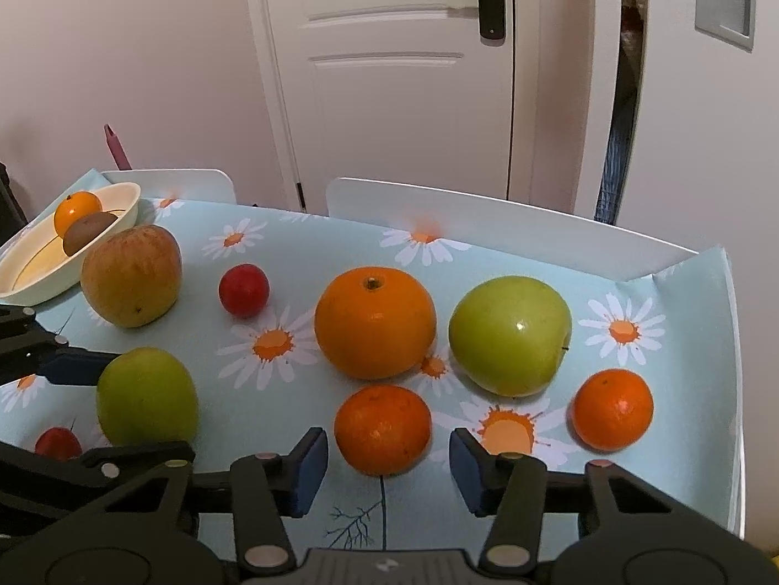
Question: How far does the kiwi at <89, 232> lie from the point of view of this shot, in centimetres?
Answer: 30.2 centimetres.

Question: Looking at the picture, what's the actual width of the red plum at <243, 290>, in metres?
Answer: 0.033 metres.

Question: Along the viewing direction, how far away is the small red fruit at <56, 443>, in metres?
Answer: 0.158 metres.

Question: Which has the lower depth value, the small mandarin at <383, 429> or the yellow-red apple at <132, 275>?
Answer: The small mandarin.

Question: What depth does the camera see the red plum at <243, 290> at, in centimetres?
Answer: 23.3 centimetres.

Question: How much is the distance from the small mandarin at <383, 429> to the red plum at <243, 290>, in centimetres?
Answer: 13.4 centimetres.

